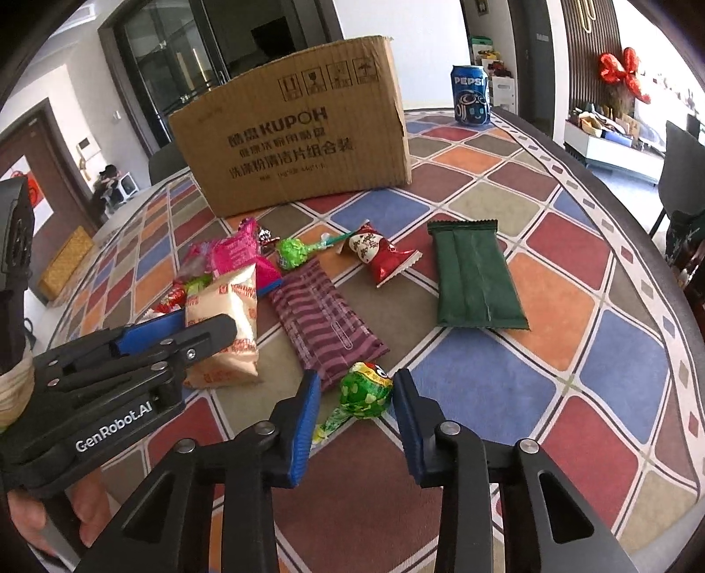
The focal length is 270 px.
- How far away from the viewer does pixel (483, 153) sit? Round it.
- ~27 cm
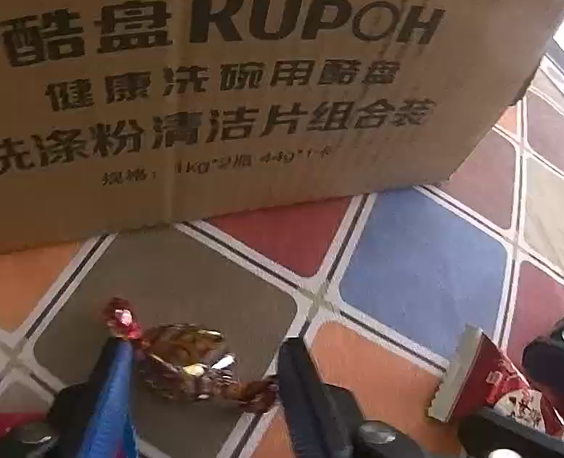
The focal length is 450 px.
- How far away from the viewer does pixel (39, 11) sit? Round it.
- ~7 cm
